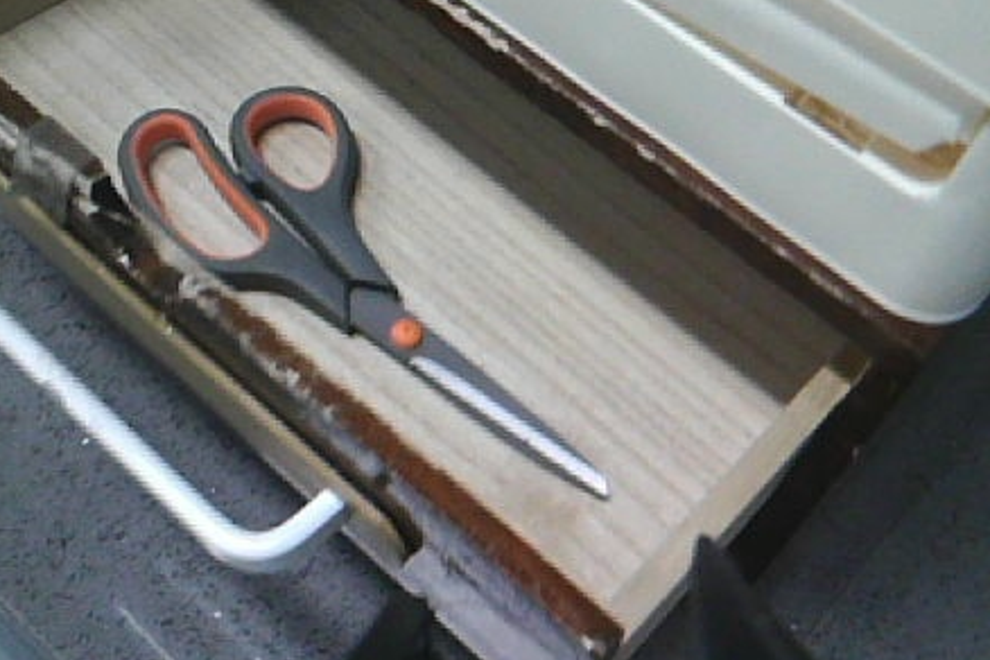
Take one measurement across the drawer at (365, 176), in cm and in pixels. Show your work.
Real size: about 12.8 cm
Endpoints: (178, 379), (497, 34)
Size in pixels = sqrt((497 - 178)^2 + (379 - 34)^2) = 470 px
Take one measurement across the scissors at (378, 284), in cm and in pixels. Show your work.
Real size: about 18.5 cm
Endpoints: (192, 115), (607, 492)
Size in pixels = sqrt((607 - 192)^2 + (492 - 115)^2) = 561 px
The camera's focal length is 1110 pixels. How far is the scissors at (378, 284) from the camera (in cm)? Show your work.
Depth = focal length * real size / size in pixels = 1110 * 18.5 / 561 = 36.6 cm
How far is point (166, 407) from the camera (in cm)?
46.5
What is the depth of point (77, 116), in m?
0.378
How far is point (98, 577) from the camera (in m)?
0.423
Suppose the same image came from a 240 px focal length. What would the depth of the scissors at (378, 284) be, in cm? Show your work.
Depth = focal length * real size / size in pixels = 240 * 18.5 / 561 = 7.9 cm
